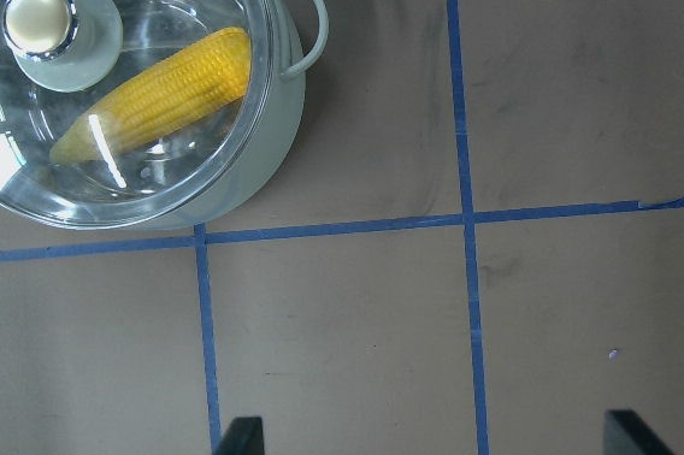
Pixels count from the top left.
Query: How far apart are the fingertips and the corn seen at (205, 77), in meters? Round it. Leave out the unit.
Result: 0.33
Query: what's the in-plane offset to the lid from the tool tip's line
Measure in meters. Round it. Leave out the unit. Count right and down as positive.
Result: [-0.21, -0.17]
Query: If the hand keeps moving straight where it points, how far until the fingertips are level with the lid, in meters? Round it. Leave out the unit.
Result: 0.30
